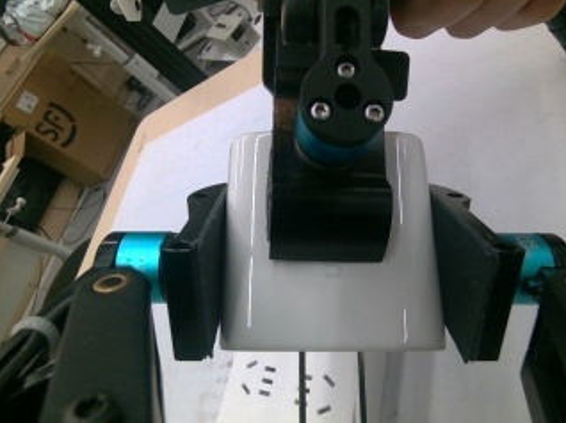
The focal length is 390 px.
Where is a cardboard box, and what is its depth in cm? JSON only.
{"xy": [79, 125], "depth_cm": 233.2}
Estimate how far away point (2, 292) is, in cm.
158.7
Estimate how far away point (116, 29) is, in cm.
121.9
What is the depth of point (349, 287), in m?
0.089
